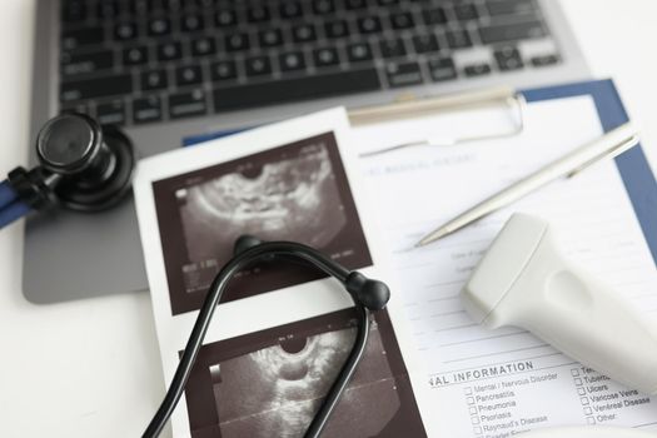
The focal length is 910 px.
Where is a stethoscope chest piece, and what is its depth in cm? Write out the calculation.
Pixel: (78, 165)
Edges: (10, 178), (134, 155)
Apparent size = sqrt((134 - 10)**2 + (178 - 155)**2) = 126 px
Real size ~ 6.3 cm
Depth = focal length * real size / apparent size = 910 * 6.3 / 126 = 45.5 cm
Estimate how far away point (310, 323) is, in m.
0.448
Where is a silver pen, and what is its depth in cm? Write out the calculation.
Pixel: (543, 178)
Edges: (416, 245), (633, 130)
Apparent size = sqrt((633 - 416)**2 + (245 - 130)**2) = 246 px
Real size ~ 12.8 cm
Depth = focal length * real size / apparent size = 910 * 12.8 / 246 = 47.3 cm
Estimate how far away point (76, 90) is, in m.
0.496
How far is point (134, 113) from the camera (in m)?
0.492
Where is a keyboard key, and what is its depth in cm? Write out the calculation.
Pixel: (295, 89)
Edges: (214, 100), (378, 78)
Apparent size = sqrt((378 - 214)**2 + (100 - 78)**2) = 165 px
Real size ~ 9.0 cm
Depth = focal length * real size / apparent size = 910 * 9.0 / 165 = 49.6 cm
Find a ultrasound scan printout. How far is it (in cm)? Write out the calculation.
Pixel: (260, 213)
Edges: (163, 245), (348, 190)
Apparent size = sqrt((348 - 163)**2 + (245 - 190)**2) = 193 px
Real size ~ 10.0 cm
Depth = focal length * real size / apparent size = 910 * 10.0 / 193 = 47.2 cm
